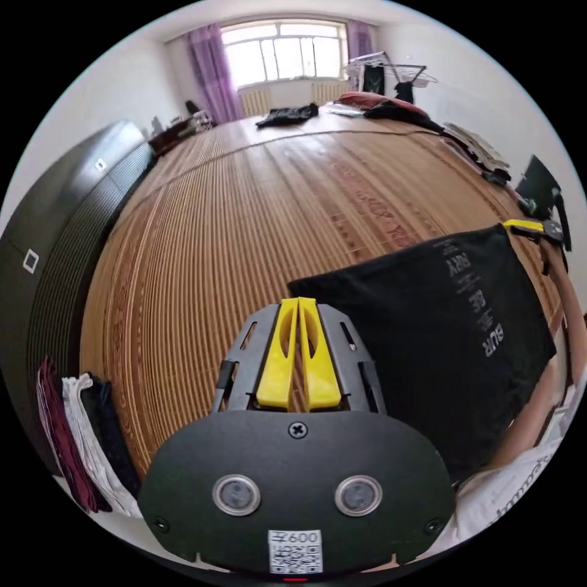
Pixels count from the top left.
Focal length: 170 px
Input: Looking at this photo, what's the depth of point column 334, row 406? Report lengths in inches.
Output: 2.4 in
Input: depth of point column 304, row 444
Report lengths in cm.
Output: 4.1 cm
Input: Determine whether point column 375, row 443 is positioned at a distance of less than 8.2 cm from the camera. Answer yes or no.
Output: Yes
